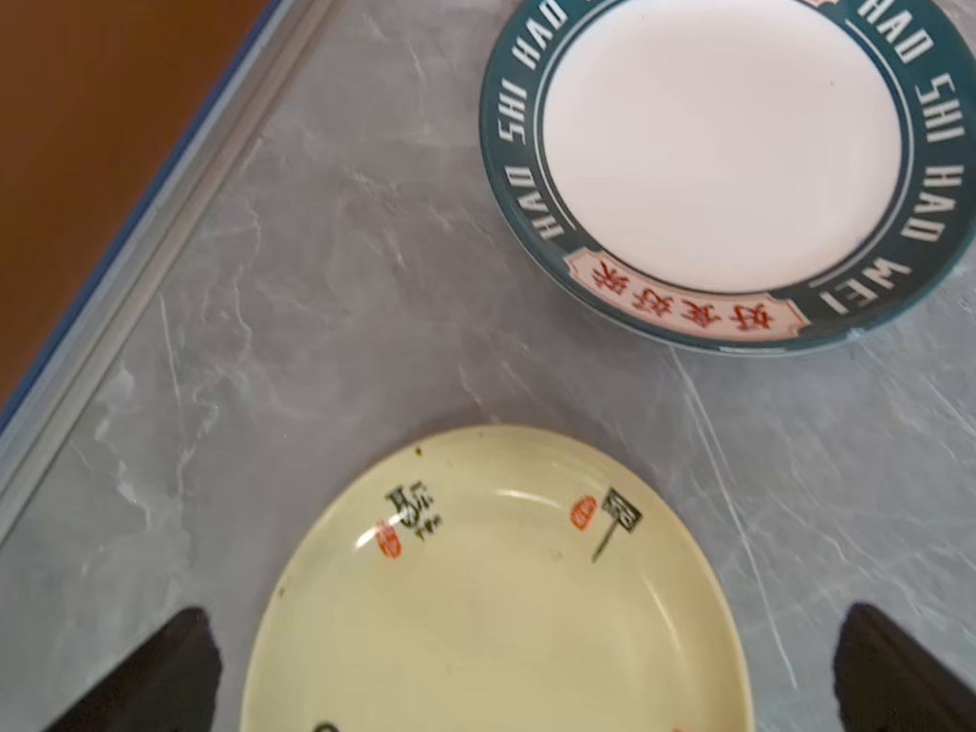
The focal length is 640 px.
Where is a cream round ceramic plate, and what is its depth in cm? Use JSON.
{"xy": [502, 699], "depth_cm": 19.9}
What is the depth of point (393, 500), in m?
0.217
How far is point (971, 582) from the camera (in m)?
0.205
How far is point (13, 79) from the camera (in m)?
0.239
